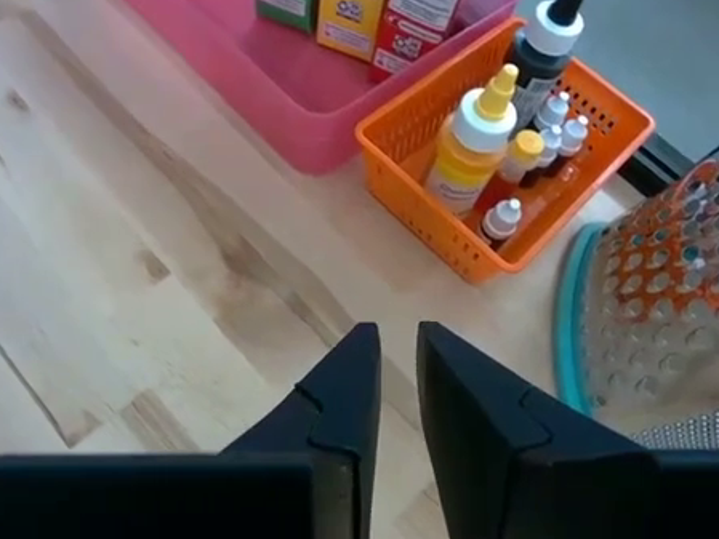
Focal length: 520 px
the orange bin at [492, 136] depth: 9 inches
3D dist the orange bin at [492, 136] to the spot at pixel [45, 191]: 10 inches
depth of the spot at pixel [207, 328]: 11 inches
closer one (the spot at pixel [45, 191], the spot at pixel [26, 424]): the spot at pixel [26, 424]
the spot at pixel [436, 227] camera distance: 11 inches
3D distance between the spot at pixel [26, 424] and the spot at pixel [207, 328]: 4 inches
